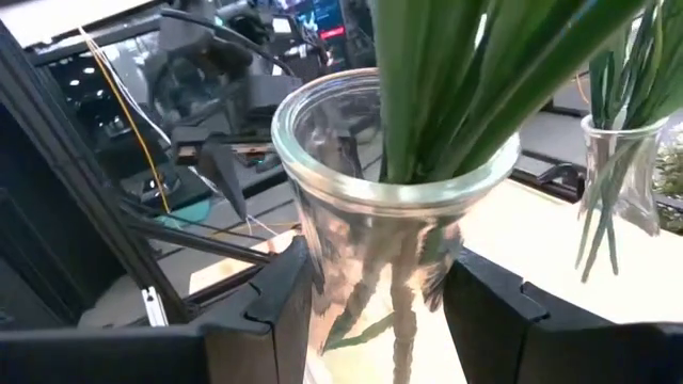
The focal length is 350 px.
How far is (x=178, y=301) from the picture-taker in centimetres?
63.0

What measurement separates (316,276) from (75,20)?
3.66m

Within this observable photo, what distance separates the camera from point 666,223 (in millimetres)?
322

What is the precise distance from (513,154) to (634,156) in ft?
0.75

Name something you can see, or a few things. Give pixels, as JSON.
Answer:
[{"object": "clear glass vase", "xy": [375, 203]}]

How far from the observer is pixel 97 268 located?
98.70 inches

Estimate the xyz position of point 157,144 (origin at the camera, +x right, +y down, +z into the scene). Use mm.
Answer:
(-1725, -435, 3103)

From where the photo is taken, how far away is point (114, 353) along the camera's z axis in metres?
0.04

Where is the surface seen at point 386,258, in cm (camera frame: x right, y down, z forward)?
(0.8, 1.4, 7.5)

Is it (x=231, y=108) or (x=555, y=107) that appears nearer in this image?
(x=231, y=108)

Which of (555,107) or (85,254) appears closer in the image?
(85,254)

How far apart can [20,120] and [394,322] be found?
0.61 m

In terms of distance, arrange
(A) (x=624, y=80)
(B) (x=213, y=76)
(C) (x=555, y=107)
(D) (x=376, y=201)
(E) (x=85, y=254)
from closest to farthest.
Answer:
1. (D) (x=376, y=201)
2. (A) (x=624, y=80)
3. (B) (x=213, y=76)
4. (E) (x=85, y=254)
5. (C) (x=555, y=107)

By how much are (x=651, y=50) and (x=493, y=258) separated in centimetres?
41.2

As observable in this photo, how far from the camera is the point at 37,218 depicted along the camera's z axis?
2188 mm

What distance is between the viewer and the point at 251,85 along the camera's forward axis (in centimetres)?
36.0

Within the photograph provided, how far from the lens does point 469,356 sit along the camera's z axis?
0.08m

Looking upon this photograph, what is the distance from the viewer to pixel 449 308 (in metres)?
0.09
